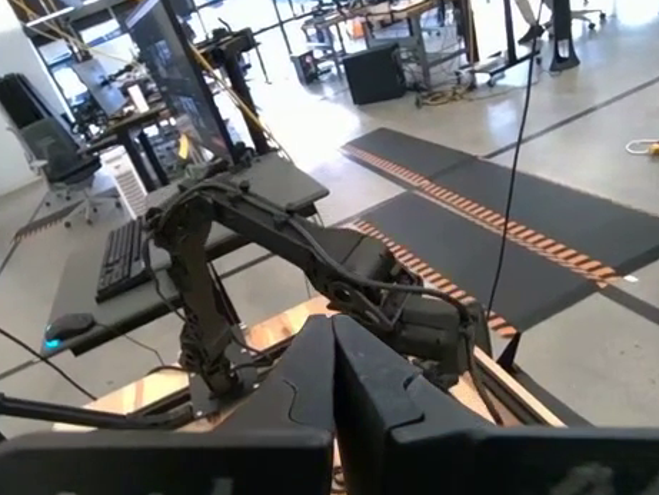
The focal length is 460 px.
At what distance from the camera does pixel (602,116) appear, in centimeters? 347.9 centimeters.
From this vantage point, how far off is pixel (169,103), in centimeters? 130.3 centimeters.
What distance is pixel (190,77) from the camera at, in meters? 0.947 meters.
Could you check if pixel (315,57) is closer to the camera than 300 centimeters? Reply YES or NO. NO.
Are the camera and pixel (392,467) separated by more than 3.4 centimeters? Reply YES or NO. YES.
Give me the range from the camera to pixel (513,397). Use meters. 0.664 meters.
